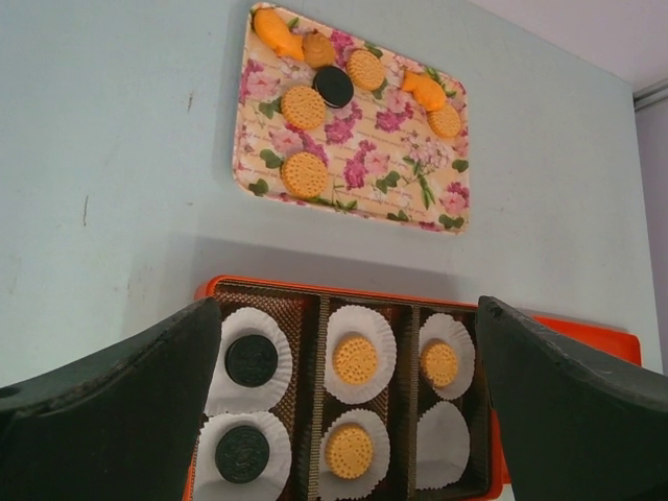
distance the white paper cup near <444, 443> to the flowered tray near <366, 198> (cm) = 28.5
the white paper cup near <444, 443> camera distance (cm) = 49.2
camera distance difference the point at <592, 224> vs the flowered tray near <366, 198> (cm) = 19.2
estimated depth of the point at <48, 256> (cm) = 36.1
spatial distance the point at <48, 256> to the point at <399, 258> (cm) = 33.7
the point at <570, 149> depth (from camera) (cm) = 70.0
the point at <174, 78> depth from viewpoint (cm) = 42.9
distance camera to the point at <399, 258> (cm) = 51.4
